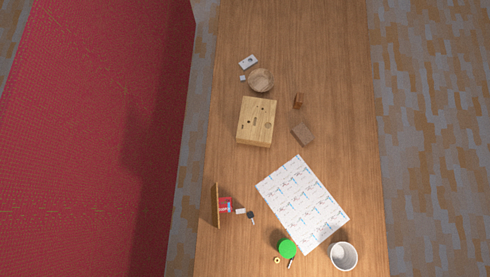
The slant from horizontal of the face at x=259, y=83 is 0 deg.
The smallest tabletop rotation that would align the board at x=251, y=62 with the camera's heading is 55 deg.
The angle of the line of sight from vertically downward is 16 deg.
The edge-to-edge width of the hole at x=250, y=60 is 2.0 centimetres.
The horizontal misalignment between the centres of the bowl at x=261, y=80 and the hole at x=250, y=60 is 11.3 centimetres.
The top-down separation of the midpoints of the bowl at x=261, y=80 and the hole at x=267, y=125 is 20.7 centimetres.
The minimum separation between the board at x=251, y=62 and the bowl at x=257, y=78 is 3.8 centimetres.
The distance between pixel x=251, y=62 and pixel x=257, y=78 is 7.2 centimetres.
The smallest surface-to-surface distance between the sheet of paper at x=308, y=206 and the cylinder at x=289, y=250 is 1.0 centimetres.
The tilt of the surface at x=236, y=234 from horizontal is 0 deg.
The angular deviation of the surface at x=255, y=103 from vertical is 89 deg.
